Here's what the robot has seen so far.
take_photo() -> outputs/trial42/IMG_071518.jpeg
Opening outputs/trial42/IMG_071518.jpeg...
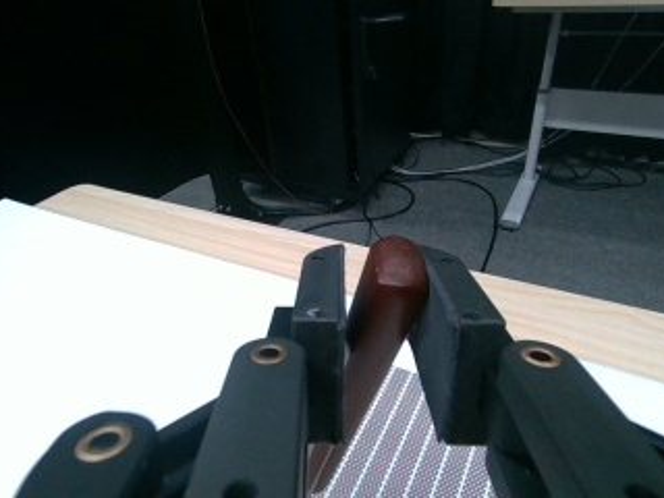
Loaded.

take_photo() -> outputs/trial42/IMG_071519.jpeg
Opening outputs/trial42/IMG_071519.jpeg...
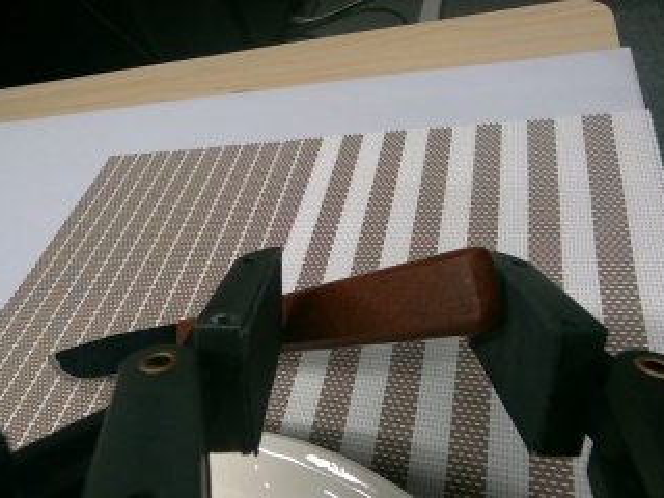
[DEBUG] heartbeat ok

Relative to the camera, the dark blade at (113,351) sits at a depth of 0.171 m.
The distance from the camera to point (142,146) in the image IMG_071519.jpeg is 0.294 m.
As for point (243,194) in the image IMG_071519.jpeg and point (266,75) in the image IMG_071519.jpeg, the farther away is point (266,75) in the image IMG_071519.jpeg.
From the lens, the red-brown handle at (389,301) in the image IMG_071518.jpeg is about 0.089 m away.
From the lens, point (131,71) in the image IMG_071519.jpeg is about 0.417 m away.
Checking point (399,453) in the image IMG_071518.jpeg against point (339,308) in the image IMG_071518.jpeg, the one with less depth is point (339,308) in the image IMG_071518.jpeg.
